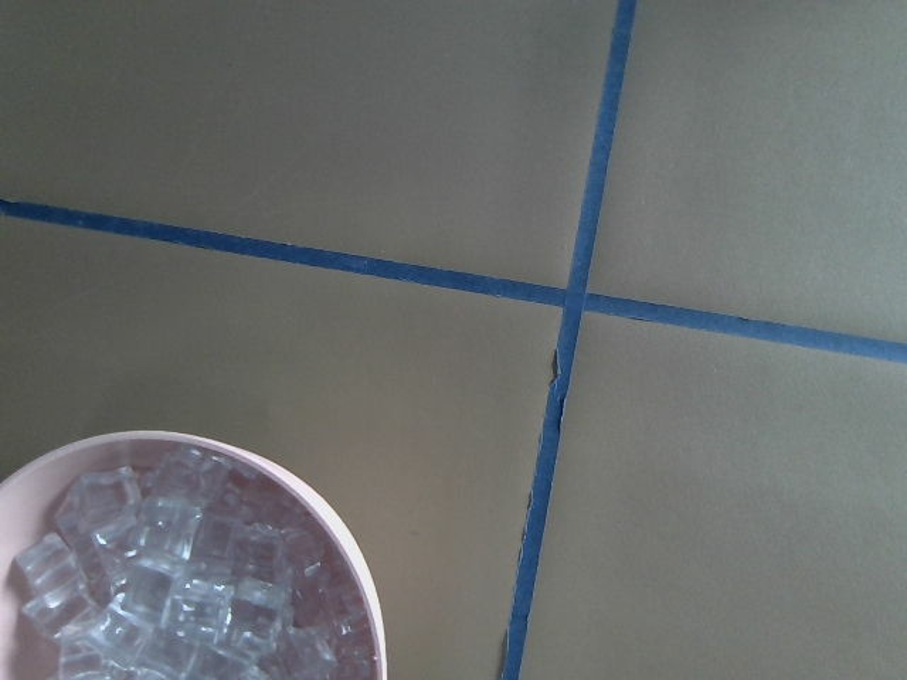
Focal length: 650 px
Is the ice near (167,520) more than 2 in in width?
no
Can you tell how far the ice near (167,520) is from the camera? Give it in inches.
It's 12 in away.
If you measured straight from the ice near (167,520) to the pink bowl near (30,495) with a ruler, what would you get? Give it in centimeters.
It comes to 6 cm.
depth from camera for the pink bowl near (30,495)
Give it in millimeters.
The pink bowl near (30,495) sits about 294 mm away.
